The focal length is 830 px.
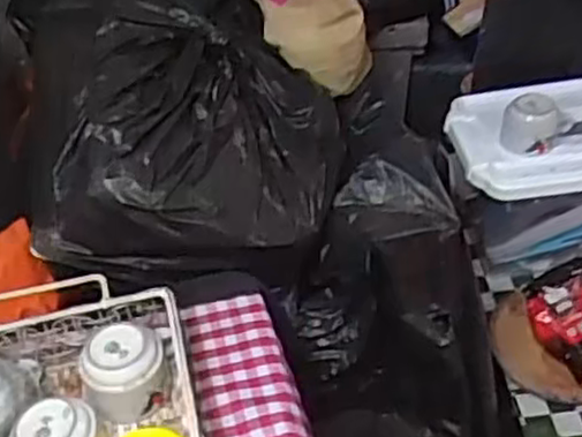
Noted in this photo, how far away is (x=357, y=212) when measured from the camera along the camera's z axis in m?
0.977

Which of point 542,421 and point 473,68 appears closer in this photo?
point 542,421

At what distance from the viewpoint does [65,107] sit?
0.938 m

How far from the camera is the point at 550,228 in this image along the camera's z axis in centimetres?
128.9

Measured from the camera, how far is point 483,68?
1465mm

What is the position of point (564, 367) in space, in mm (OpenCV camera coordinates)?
(383, 209, 1187)

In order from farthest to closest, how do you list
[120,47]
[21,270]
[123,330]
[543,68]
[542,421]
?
[543,68], [542,421], [21,270], [120,47], [123,330]

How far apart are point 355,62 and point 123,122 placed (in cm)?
38.7

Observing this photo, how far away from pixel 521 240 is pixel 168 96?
0.652 metres

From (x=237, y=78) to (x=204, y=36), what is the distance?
0.069 metres

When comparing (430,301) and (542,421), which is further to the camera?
(542,421)

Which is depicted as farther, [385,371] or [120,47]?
[385,371]

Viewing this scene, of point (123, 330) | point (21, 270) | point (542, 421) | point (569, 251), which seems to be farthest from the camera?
point (569, 251)

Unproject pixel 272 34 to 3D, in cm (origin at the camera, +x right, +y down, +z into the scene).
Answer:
(-2.5, -24.3, 108.7)

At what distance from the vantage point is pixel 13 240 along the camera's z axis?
1.029 metres

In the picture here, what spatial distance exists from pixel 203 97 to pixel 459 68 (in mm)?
668

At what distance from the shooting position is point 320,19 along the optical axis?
1.081m

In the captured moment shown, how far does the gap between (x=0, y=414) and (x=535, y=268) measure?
89.6cm

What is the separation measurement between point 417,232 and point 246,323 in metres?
0.229

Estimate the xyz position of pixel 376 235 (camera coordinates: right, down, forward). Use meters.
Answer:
(0.096, 0.020, 0.940)

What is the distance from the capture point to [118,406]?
0.767 metres

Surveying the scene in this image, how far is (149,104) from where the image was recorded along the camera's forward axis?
0.893 metres

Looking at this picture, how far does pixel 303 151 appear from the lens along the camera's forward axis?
984 millimetres
